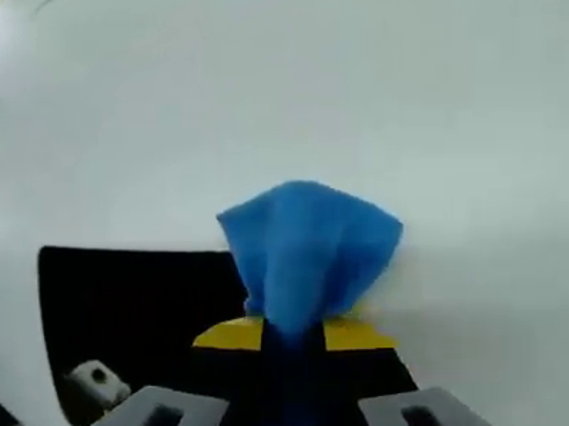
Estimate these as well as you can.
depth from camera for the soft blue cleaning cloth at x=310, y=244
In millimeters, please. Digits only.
101
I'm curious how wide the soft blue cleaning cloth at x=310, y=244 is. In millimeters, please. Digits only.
61
